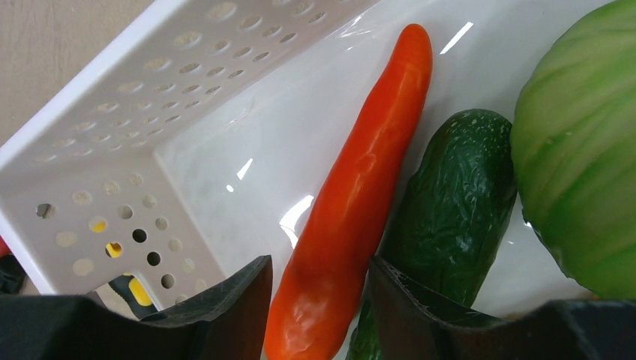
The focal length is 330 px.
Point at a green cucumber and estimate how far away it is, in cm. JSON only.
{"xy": [449, 224], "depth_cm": 12.1}
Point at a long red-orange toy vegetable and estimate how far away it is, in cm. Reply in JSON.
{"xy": [316, 299], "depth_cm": 14.1}
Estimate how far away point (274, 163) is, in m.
0.178
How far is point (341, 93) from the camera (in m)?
0.156
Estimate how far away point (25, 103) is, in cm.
22.5
